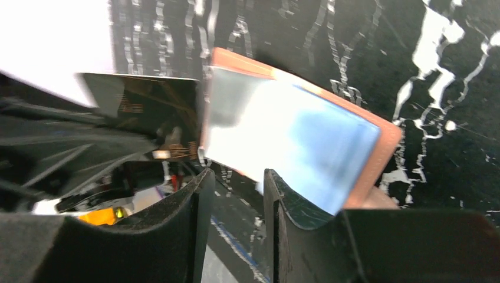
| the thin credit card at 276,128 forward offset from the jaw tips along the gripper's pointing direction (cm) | 5.5 |
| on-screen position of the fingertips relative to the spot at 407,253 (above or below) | above |
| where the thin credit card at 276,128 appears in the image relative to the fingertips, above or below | above |
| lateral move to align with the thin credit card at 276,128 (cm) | right: 2.9 |
